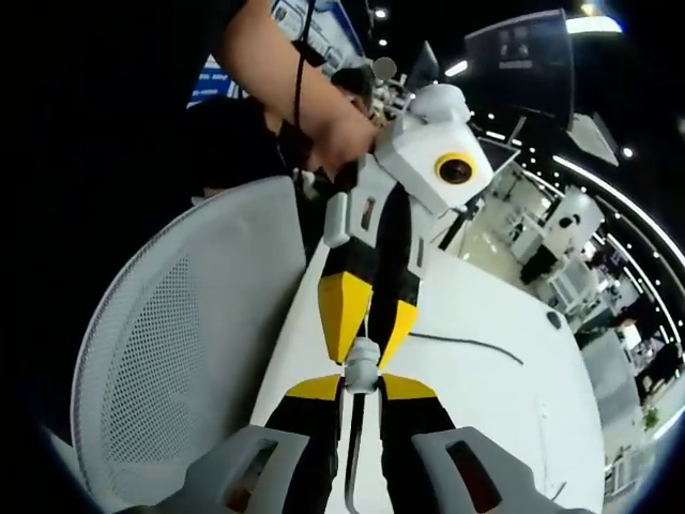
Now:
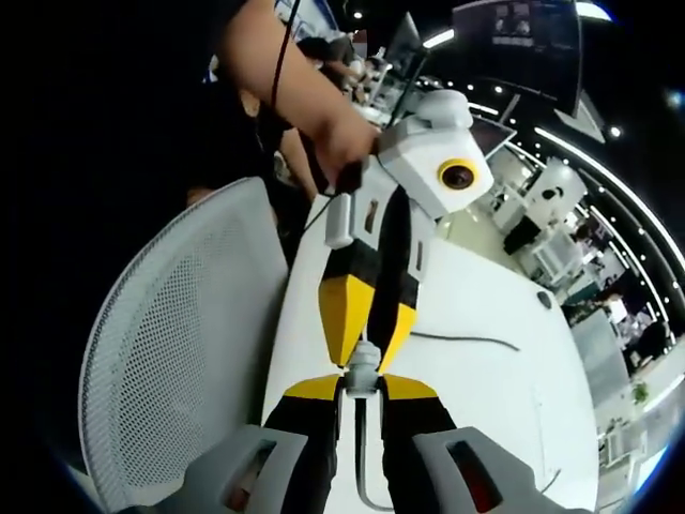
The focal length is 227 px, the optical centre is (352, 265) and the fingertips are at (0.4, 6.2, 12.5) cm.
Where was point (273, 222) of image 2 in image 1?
[297, 225]
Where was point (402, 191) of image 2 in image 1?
[401, 188]
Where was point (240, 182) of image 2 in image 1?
[256, 182]
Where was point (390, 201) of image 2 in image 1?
[388, 199]
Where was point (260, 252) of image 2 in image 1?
[275, 250]
